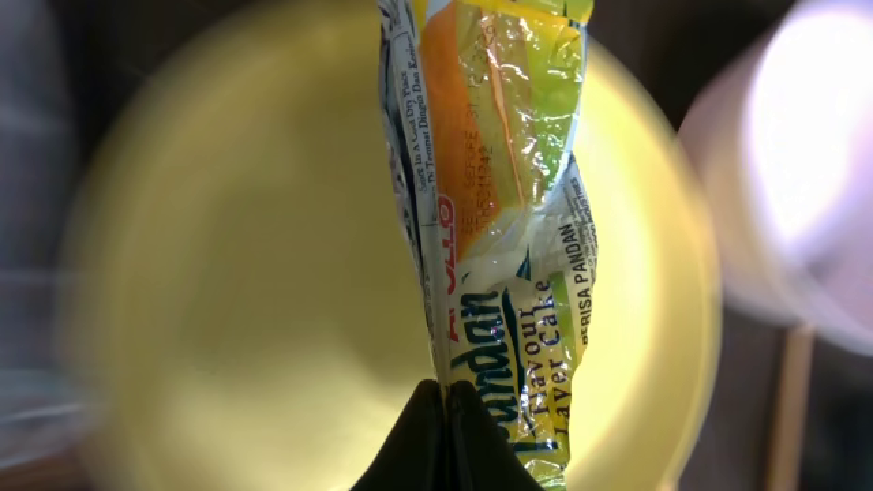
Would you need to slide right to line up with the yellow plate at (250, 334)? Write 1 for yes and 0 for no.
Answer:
0
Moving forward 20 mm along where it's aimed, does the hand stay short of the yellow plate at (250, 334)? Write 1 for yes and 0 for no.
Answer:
1
